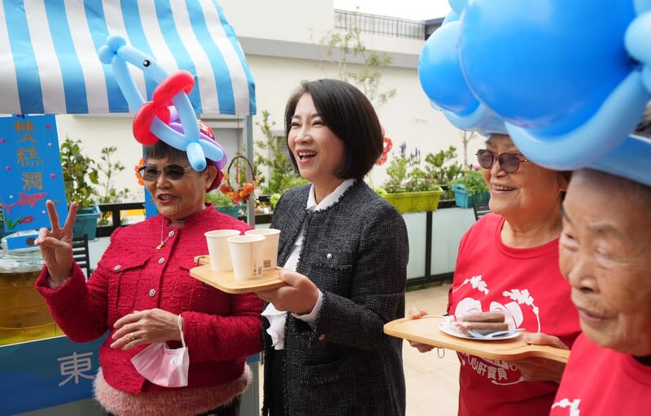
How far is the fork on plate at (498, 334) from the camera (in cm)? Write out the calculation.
Endpoints: (468, 335), (521, 333)
Actual size ≈ 11.9 cm
Size in pixels = √((521 - 468)² + (335 - 333)²) = 53 px
Focal length ≈ 530 px
Distance from the camera = focal length × actual size / size in pixels = 530 × 11.9 / 53 = 119.0 cm
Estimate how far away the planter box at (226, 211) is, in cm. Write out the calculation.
Endpoints: (215, 208), (240, 211)
Actual size ≈ 20.7 cm
Size in pixels = √((240 - 215)² + (211 - 208)²) = 25 px
Distance from the camera = focal length × actual size / size in pixels = 530 × 20.7 / 25 = 438.8 cm
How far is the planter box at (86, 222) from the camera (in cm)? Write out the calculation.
Endpoints: (95, 205), (89, 240)
Actual size ≈ 26.2 cm
Size in pixels = √((95 - 89)² + (240 - 205)²) = 36 px
Distance from the camera = focal length × actual size / size in pixels = 530 × 26.2 / 36 = 385.7 cm
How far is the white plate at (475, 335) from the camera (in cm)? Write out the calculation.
Endpoints: (439, 326), (519, 335)
Actual size ≈ 18.5 cm
Size in pixels = √((519 - 439)² + (335 - 326)²) = 81 px
Distance from the camera = focal length × actual size / size in pixels = 530 × 18.5 / 81 = 121.0 cm
